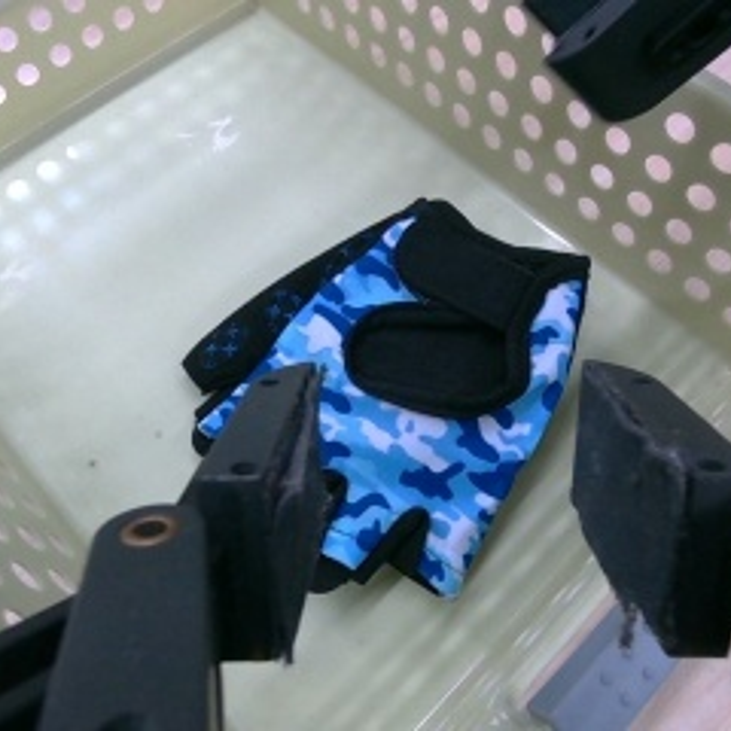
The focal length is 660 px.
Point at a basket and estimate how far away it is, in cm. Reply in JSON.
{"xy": [50, 169], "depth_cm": 26.1}
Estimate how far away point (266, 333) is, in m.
0.215
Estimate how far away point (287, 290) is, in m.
0.221
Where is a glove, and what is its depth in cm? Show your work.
Pixel: (434, 312)
Opposite edges: (239, 311), (524, 462)
Span in the image = √((524 - 239)² + (462 - 311)²) = 323 px
Physical span ≈ 10.4 cm
Distance = focal length × physical span / span in the image = 660 × 10.4 / 323 = 21.3 cm
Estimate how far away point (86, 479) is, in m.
0.210
